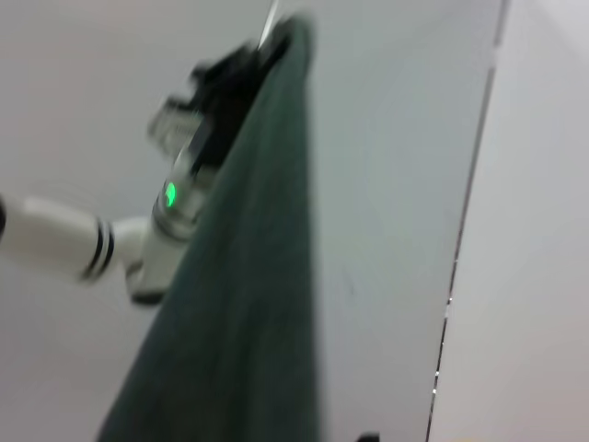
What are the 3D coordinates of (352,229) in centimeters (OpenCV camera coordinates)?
(7.8, 1.1, 84.1)

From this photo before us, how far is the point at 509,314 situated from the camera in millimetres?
760

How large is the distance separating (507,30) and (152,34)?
0.56m

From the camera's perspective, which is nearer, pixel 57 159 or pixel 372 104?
pixel 57 159

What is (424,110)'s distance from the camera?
892 mm

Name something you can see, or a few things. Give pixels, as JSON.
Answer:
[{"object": "towel", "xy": [249, 276]}]

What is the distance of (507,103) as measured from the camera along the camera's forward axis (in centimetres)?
87.3

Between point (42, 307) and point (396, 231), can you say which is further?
point (396, 231)

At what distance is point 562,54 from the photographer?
79.7 centimetres

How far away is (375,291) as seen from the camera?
840 millimetres

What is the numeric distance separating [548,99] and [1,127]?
736 mm

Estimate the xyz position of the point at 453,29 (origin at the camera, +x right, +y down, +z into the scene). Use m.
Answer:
(0.251, -0.318, 0.923)

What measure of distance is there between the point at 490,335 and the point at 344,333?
203mm

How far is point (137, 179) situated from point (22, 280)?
0.19 meters

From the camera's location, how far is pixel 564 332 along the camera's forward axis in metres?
0.67

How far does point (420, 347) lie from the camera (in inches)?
33.38

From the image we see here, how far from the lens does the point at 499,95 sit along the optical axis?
2.940 ft
